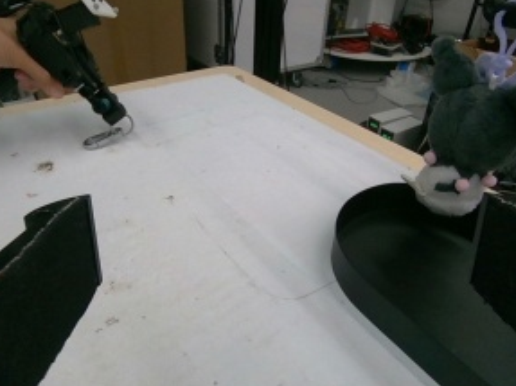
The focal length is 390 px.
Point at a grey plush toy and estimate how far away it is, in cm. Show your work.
Location: (493, 110)
Endpoints: (471, 209), (504, 77)
Apparent size = sqrt((504 - 471)^2 + (209 - 77)^2) = 136 px
True size ≈ 9.6 cm
Distance from the camera = focal length * true size / apparent size = 390 * 9.6 / 136 = 27.5 cm
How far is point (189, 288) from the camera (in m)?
0.288
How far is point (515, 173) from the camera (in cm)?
153.0
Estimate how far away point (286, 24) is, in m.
2.385
